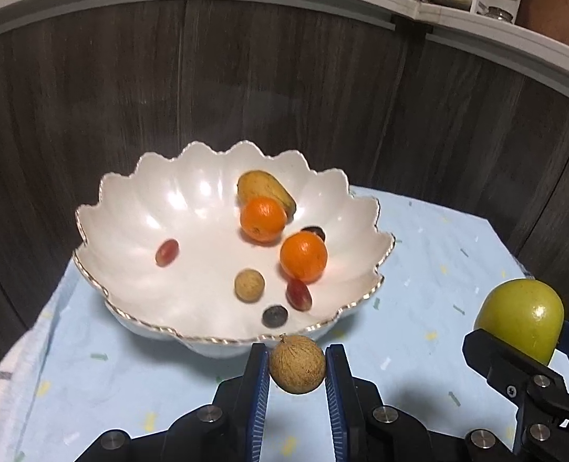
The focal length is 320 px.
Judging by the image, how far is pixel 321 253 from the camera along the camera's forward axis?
28.7 cm

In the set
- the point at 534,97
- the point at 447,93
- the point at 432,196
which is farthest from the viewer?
the point at 432,196

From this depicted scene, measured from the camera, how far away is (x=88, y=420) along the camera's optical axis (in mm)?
167

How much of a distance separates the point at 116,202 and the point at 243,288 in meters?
0.16

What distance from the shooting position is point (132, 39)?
0.35m

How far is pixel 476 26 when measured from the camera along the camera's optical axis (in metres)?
0.39

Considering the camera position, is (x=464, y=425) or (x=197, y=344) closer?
(x=197, y=344)

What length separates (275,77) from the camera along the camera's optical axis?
0.50 metres

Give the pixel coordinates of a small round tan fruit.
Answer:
[297, 364]

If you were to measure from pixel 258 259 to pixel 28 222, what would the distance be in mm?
413

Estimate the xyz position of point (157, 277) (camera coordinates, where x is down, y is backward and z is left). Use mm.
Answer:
(40, -279, 117)

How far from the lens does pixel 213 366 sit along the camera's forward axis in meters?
0.22

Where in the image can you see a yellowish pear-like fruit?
(256, 184)

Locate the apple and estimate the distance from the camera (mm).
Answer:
(523,317), 106 mm

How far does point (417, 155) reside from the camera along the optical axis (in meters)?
0.61

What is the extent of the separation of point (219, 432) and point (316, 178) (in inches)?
13.00

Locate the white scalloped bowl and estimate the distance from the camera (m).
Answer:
(133, 230), 0.306 m

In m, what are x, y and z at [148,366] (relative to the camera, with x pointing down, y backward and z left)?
(0.100, -0.214, 0.105)

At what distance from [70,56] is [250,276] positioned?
390mm

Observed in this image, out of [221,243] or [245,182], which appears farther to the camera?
[245,182]

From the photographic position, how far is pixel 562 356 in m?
0.24
